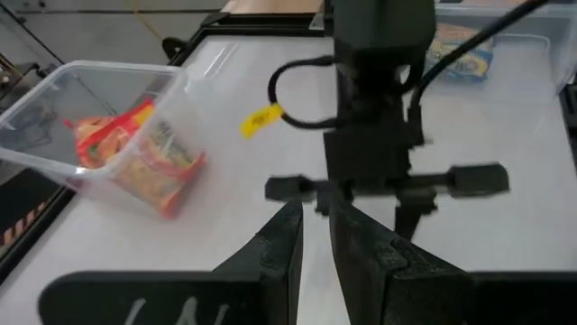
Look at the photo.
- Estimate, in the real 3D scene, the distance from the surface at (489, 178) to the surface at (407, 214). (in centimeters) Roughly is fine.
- about 6 cm
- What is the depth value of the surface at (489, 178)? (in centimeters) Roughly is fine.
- about 20 cm
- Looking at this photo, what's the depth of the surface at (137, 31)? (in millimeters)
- about 2707 mm
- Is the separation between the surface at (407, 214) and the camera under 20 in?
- yes
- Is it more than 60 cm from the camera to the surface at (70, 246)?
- no
